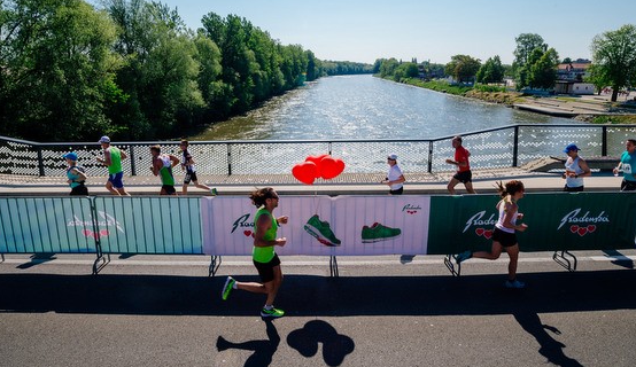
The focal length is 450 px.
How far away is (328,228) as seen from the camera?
23.7 feet

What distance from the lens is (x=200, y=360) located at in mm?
4744

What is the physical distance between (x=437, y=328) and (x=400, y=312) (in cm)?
54

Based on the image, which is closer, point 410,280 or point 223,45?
point 410,280

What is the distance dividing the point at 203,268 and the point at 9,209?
129 inches

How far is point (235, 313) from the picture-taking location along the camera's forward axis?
581cm

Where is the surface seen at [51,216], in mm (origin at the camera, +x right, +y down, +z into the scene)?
(-4305, 526, 7094)

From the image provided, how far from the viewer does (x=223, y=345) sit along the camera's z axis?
16.6 feet

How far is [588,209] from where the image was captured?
739cm

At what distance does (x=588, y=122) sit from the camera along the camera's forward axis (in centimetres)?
5390

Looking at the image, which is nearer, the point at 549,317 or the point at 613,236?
the point at 549,317

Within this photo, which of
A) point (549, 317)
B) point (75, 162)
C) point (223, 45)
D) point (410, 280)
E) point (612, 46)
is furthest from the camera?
point (612, 46)

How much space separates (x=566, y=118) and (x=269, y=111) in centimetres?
3771

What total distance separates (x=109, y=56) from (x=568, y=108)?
202 feet

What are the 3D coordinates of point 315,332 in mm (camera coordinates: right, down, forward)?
(-38, 1784, 5390)

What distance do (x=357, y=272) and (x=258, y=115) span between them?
50231mm

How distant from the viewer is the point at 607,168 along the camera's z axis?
13004 mm

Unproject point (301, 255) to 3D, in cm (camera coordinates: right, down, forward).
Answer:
(-28, 119, 749)

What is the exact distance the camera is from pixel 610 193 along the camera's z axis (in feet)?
24.1

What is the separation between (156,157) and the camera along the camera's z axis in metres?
9.44

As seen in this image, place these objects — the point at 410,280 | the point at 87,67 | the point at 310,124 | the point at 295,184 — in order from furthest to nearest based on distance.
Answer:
the point at 310,124, the point at 87,67, the point at 295,184, the point at 410,280

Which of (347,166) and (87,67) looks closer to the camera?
(347,166)

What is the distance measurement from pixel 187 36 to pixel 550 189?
41171 mm
